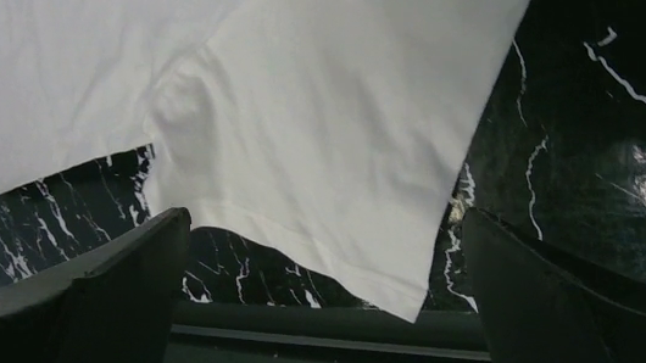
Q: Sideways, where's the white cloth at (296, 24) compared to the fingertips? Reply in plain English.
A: The side-to-side move that centers the gripper on the white cloth at (296, 24) is 0.5 in to the left.
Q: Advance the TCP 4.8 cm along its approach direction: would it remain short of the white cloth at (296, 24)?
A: yes
